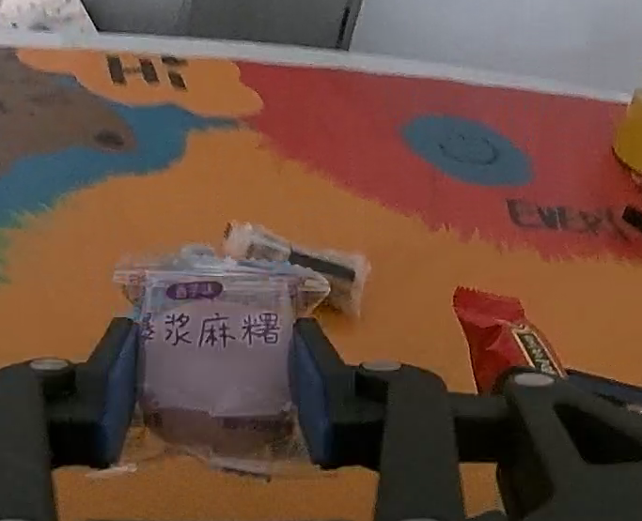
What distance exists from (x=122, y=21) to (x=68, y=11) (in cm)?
7.9

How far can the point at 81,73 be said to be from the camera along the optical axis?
0.413m

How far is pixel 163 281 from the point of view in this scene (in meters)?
0.141

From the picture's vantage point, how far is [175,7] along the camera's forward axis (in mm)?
872

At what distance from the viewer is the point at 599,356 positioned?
32.6 cm

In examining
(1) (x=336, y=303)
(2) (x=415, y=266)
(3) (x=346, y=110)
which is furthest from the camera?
(3) (x=346, y=110)

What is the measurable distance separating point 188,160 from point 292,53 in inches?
7.31

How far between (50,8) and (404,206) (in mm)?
674

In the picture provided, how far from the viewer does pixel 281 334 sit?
138 mm

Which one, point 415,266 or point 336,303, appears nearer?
point 336,303

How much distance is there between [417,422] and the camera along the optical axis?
0.302 ft

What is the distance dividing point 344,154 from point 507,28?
1.075 meters

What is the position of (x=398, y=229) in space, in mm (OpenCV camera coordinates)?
(40, -16, 366)

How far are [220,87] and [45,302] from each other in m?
0.224

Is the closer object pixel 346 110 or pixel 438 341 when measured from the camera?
pixel 438 341

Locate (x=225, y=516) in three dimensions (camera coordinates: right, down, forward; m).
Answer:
(-0.029, 0.084, 0.215)

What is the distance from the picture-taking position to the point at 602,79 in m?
1.093

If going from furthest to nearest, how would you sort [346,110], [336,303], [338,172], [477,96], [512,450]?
[477,96] > [346,110] > [338,172] > [336,303] > [512,450]

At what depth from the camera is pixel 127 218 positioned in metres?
0.316

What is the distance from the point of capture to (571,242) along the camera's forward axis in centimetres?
40.2

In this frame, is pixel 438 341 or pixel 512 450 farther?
pixel 438 341

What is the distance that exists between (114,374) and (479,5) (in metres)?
1.486

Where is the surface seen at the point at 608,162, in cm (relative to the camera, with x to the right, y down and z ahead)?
(22.4, -6.9, 50.6)
